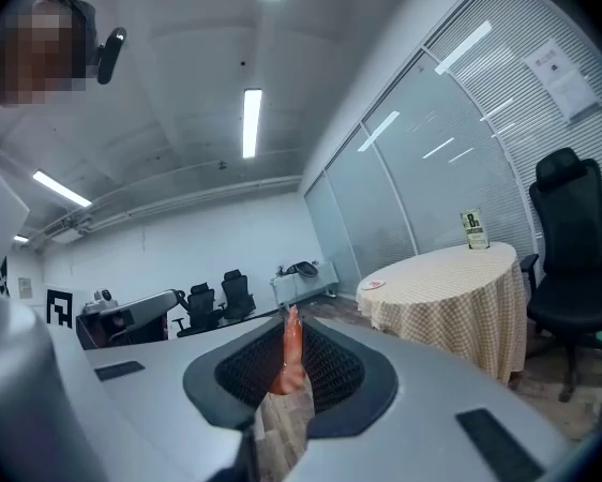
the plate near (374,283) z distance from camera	1.0 meters
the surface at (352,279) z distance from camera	2.7 meters
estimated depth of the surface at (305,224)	3.7 meters
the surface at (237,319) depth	2.4 meters
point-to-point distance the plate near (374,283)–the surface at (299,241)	2.7 meters
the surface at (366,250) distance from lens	2.3 meters
